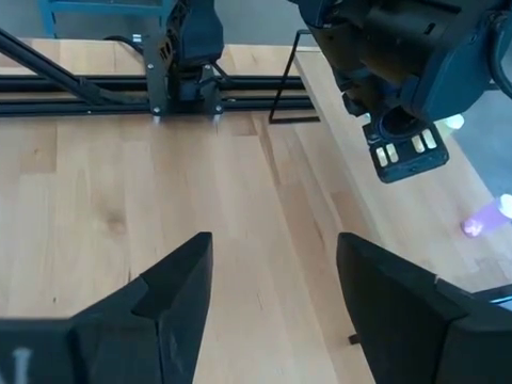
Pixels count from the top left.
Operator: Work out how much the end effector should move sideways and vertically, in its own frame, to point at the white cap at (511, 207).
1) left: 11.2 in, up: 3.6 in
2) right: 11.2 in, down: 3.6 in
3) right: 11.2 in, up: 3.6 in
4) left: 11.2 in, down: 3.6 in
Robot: 2
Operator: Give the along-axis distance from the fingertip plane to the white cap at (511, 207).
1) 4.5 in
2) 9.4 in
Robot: 2
